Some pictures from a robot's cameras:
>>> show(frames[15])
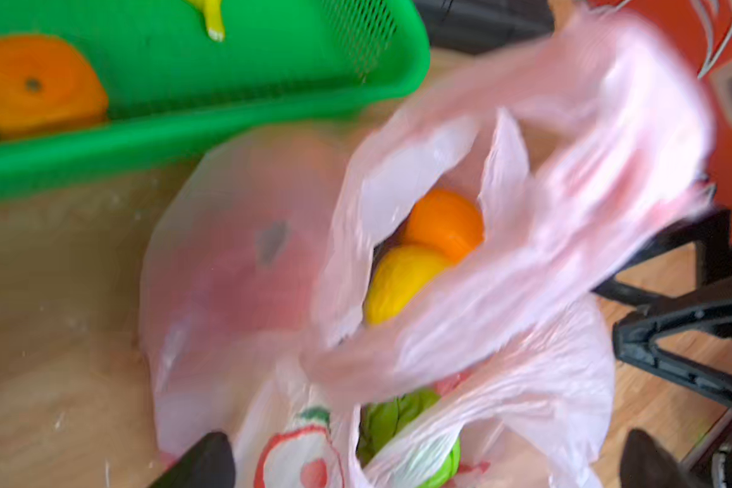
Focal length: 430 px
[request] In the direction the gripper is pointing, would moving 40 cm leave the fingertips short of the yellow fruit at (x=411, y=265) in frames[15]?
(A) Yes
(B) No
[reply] (B)
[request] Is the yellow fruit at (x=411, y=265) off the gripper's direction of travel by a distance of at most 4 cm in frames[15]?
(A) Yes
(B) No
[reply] (B)
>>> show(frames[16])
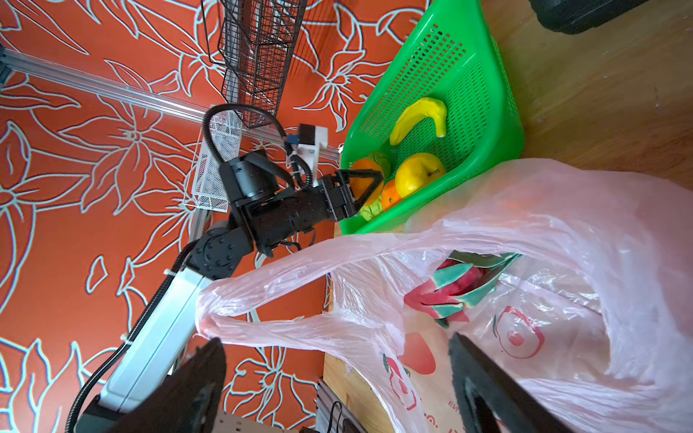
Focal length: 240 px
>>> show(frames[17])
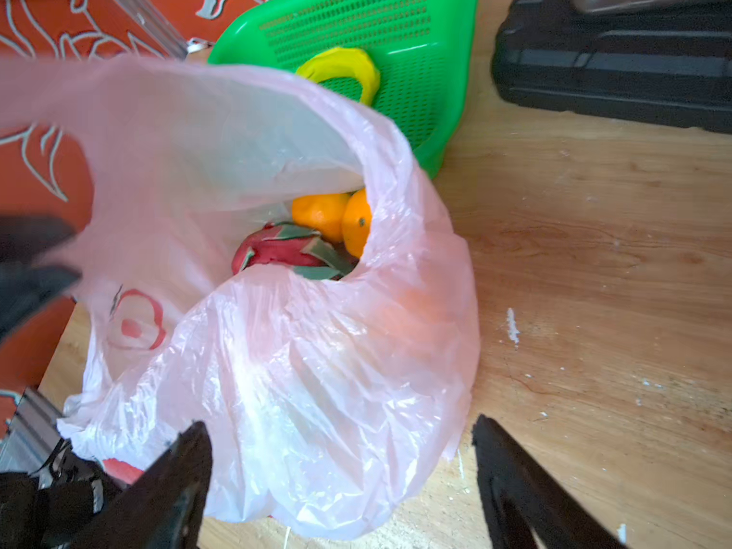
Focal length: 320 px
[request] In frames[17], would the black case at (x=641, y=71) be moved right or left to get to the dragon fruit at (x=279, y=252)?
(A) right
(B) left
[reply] (B)
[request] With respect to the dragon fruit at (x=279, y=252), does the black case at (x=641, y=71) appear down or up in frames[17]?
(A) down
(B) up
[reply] (B)
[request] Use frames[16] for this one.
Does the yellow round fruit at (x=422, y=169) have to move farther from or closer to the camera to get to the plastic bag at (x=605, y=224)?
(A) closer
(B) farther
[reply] (A)
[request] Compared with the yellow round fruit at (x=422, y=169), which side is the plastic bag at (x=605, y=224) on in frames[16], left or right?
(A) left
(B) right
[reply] (B)
